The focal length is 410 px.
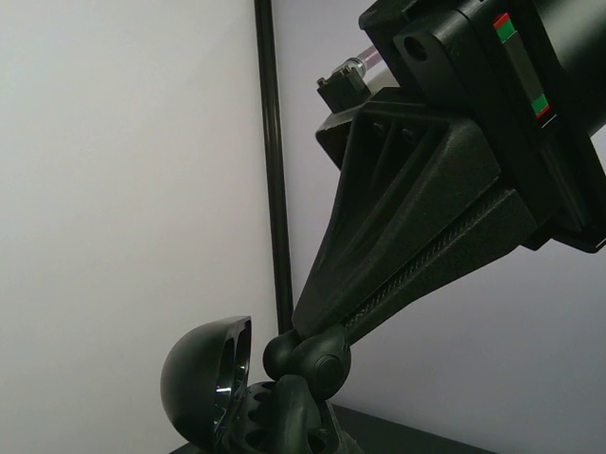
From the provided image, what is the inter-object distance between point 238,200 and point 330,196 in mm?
189

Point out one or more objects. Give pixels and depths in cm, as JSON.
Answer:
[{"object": "open black case", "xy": [201, 390], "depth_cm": 9.4}]

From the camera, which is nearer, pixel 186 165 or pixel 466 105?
pixel 466 105

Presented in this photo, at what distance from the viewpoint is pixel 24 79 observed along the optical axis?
0.518m

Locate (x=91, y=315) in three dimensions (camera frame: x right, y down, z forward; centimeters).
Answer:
(-31.8, 13.3, 59.8)

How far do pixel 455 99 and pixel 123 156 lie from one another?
0.616m

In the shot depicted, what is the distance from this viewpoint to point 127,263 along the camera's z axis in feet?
2.105

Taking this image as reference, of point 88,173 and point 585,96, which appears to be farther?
point 88,173

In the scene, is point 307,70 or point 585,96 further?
point 307,70

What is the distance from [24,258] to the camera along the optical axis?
1.720ft

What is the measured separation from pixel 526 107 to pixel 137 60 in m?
0.671

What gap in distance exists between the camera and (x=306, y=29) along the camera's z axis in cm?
84.5

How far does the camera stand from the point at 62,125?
559 mm

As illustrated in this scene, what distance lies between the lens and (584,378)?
1.968 ft

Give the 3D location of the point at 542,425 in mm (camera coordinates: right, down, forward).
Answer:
(362, 301, 637)

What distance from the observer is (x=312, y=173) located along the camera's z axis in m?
0.869

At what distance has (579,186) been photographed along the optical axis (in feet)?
0.417

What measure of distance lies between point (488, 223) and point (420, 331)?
679 mm
